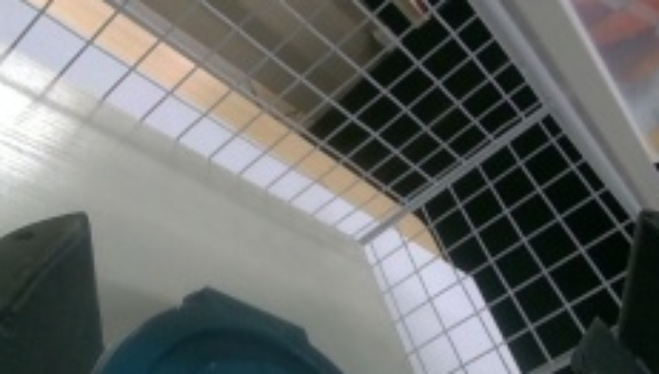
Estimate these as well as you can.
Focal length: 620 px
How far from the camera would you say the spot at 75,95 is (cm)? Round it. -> ~30 cm
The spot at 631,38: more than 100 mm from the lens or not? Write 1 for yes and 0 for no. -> 1
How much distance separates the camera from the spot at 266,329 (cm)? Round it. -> ~21 cm
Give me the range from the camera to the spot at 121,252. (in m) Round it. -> ~0.26 m
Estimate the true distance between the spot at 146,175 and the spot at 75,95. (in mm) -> ~52 mm
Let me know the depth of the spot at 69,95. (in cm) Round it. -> ~30 cm
